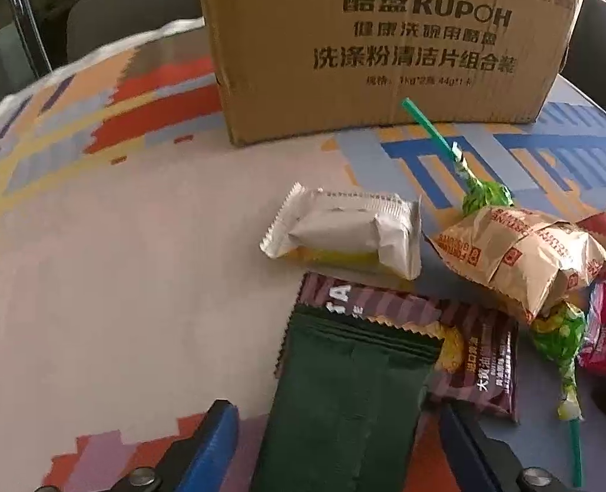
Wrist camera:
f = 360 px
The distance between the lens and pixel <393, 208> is 5.5 inches.
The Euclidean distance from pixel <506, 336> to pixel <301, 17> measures 6.9 inches.
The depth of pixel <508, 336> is 4.7 inches.
